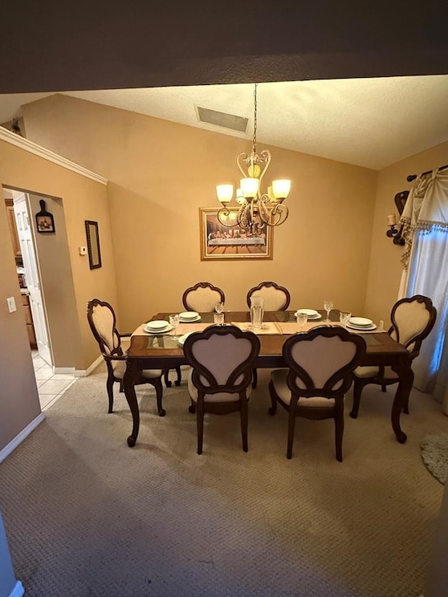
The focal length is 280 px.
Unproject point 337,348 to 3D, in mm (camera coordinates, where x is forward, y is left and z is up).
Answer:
(1784, -715, -317)

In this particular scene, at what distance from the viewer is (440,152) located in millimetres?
2607

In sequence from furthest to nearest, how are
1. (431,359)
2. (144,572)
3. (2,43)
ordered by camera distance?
(431,359) → (144,572) → (2,43)

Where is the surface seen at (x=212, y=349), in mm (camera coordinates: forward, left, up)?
(1829, 81, -336)

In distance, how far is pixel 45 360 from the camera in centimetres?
361

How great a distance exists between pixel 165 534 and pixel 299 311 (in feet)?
6.65

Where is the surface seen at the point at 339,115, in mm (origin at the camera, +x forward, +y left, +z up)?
(2512, -1022, 1630)

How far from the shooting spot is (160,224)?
156 inches

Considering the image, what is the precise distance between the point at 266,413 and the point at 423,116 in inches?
109

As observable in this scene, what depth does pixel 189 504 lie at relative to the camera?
1.68m

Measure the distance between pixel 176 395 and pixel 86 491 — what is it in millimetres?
1158

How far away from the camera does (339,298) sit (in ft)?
13.8

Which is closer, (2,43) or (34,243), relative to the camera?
(2,43)

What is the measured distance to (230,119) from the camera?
316 cm

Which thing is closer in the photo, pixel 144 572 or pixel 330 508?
pixel 144 572

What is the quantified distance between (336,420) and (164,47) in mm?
2191

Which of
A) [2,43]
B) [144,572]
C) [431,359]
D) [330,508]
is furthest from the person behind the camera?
[431,359]

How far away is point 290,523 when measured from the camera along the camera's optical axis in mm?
1578

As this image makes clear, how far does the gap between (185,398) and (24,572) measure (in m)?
1.61

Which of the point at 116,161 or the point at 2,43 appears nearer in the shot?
the point at 2,43

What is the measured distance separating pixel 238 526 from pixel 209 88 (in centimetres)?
334

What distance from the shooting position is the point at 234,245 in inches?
158

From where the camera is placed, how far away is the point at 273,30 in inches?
30.6
